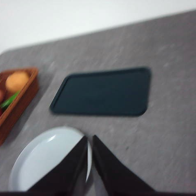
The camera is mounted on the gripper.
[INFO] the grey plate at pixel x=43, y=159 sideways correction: Left: 103 millimetres.
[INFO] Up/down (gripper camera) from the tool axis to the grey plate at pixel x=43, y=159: Down.
